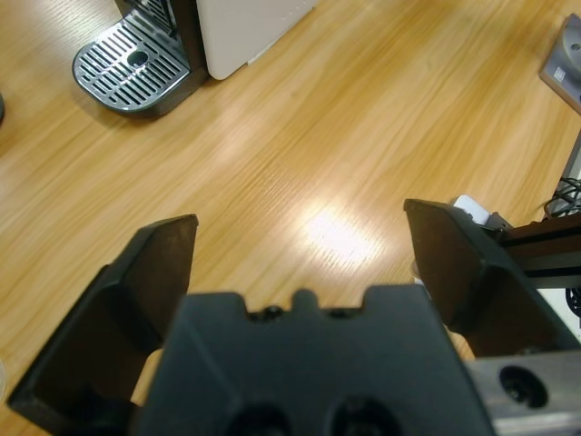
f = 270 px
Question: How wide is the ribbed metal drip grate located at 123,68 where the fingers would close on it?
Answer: Looks like 7.8 cm.

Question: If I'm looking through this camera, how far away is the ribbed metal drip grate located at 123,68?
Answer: Roughly 23.4 cm from the viewpoint.

